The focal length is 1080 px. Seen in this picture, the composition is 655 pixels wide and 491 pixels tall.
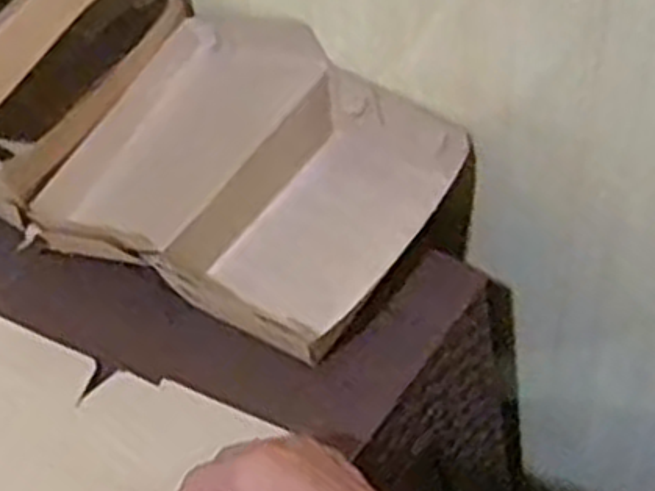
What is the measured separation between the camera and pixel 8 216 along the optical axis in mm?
711

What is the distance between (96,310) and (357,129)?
0.20 m

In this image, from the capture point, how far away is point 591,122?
0.61 meters

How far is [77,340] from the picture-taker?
668 millimetres

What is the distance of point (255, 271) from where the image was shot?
0.67 meters

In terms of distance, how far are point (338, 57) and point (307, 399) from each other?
0.733 ft

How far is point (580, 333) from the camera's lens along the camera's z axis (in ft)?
2.49

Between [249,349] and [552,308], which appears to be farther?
[552,308]

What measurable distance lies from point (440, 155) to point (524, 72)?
0.10m

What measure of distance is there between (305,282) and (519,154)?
15.6 cm

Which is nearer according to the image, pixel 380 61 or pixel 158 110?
pixel 380 61

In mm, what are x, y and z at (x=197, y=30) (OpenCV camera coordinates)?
(-88, -146, 759)

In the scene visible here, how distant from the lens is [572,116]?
614 mm

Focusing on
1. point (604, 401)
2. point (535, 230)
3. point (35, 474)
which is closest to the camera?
point (35, 474)

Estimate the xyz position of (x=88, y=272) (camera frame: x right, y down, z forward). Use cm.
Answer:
(-14.9, 1.8, 69.0)

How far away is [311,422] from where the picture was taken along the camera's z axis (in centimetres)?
64.8

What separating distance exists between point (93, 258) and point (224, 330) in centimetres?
9.9

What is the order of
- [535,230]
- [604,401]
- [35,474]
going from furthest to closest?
[604,401] → [535,230] → [35,474]

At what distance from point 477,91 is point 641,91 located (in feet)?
0.37

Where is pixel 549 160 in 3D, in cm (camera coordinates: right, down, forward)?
(13.6, -5.2, 65.5)

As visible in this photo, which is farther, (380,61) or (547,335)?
(547,335)

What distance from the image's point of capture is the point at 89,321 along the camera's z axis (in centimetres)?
67.3

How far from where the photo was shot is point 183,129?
75.0cm
